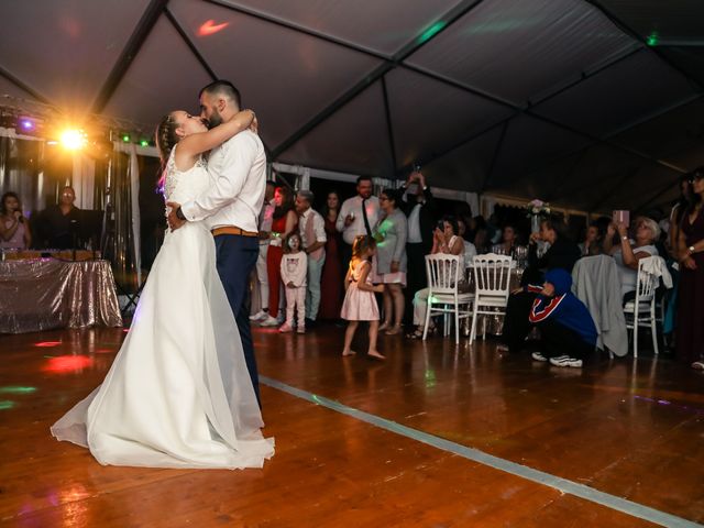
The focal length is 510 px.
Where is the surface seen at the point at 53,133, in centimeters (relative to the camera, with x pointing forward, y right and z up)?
(628, -366, 160)

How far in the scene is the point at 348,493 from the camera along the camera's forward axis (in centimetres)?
172

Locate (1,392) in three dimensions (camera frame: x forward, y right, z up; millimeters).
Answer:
(3016, -2063, -755)

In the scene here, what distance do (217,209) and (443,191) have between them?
8.54 metres

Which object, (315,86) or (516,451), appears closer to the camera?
(516,451)

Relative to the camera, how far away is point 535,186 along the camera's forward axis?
1127cm

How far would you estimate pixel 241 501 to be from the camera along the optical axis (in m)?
1.64

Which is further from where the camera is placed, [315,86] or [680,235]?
[315,86]

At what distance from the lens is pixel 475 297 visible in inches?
204

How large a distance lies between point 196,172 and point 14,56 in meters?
4.70

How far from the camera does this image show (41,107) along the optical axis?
602cm

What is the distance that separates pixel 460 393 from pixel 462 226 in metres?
3.46

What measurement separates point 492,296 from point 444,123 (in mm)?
3976

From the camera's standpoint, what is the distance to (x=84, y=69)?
5.71 m

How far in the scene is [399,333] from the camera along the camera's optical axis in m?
5.79

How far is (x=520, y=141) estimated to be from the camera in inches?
369

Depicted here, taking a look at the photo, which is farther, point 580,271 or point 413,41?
point 413,41

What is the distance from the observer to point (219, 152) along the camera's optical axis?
2303mm

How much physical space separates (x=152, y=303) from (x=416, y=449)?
125 centimetres

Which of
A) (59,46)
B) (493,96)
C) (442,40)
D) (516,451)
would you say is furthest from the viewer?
(493,96)

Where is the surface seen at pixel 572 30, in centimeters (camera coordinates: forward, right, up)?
(668, 288, 305)

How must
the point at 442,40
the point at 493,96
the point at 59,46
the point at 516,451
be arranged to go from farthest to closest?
the point at 493,96 → the point at 442,40 → the point at 59,46 → the point at 516,451

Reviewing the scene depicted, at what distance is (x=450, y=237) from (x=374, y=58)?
2.60 meters
